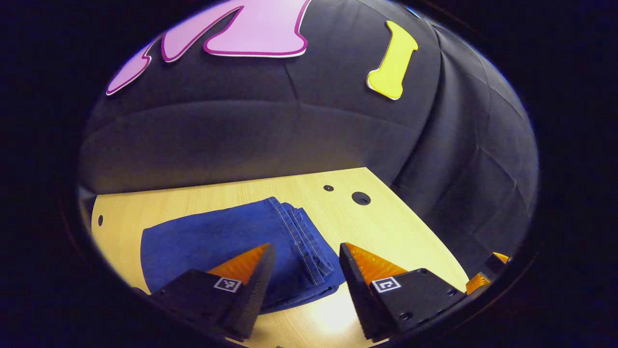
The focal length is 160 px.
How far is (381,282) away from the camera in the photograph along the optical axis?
6.1cm

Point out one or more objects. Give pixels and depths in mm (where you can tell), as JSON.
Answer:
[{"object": "blue jeans", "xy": [232, 237]}, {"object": "stitched cuffs", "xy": [309, 241]}, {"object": "wooden table", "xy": [386, 227], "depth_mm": 341}]

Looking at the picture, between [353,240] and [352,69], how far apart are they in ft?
1.345

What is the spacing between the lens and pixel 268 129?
28.7 centimetres

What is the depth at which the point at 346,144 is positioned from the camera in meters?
0.411

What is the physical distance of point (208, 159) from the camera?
28.8 centimetres

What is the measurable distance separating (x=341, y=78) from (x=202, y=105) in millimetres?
264

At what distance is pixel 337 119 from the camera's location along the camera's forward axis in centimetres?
32.6

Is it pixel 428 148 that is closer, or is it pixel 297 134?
pixel 297 134

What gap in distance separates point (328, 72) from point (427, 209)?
0.804 m

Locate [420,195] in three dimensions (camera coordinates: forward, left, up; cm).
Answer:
(62.5, -56.3, -10.6)

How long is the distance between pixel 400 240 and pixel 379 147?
0.340 m

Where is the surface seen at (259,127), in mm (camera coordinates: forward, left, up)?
(277, 94, 108)

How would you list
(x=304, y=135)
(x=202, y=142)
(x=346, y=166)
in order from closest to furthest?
(x=202, y=142)
(x=304, y=135)
(x=346, y=166)

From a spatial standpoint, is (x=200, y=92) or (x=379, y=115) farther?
(x=379, y=115)

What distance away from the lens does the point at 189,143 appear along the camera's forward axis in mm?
230

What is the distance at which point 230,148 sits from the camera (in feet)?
0.951

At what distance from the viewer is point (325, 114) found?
0.304 metres
